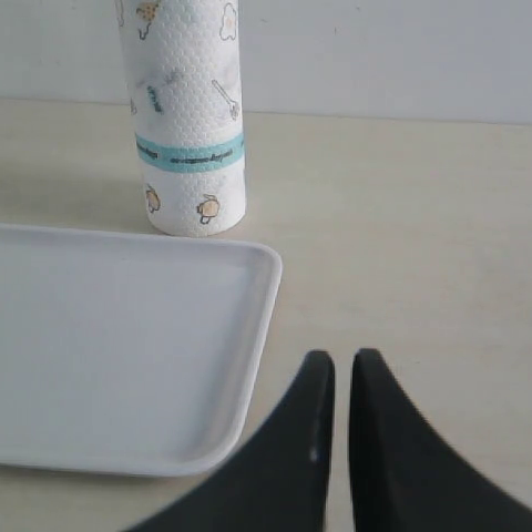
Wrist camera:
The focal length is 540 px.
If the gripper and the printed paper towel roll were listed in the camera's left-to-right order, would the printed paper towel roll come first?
Yes.
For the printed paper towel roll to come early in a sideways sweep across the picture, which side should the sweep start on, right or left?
Left.
